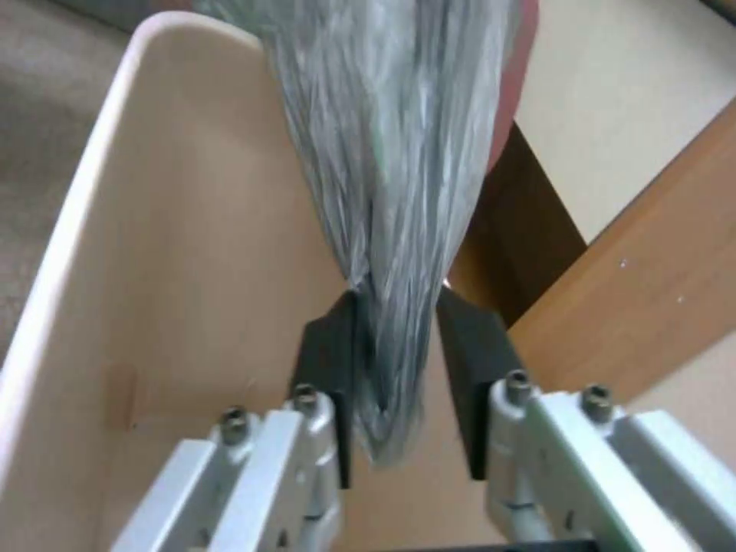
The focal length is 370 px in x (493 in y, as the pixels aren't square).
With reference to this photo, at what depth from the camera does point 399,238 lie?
0.104 metres

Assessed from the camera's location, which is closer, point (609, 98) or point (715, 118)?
point (715, 118)

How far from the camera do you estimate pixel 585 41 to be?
358mm

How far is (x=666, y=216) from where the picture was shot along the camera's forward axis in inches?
12.16

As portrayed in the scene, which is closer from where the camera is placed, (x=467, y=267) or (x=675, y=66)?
(x=675, y=66)

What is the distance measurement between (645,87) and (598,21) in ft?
0.250

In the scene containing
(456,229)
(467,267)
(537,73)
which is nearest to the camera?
(456,229)

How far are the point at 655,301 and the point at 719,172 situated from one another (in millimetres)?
140

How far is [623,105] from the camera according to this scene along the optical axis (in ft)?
1.053

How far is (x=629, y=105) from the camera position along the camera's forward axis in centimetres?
31.6

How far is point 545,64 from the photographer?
0.394 m

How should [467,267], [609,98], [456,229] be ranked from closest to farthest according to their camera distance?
[456,229] < [609,98] < [467,267]

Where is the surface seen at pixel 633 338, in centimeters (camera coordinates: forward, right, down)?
(44.2, 31.5, 5.4)

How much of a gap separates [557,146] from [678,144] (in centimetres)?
10.3

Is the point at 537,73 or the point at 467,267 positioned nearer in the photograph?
the point at 537,73

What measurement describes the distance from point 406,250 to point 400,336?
2.0cm

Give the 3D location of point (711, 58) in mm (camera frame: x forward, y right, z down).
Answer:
(271, 249, -120)

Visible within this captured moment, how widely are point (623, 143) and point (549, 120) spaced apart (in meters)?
0.080

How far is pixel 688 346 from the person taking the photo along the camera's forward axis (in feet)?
1.621

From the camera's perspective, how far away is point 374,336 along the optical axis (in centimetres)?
11.2

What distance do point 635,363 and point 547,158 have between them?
0.269 m

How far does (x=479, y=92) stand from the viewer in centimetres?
10.2

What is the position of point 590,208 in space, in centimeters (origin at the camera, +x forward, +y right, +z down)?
(33.6, 20.0, -4.7)
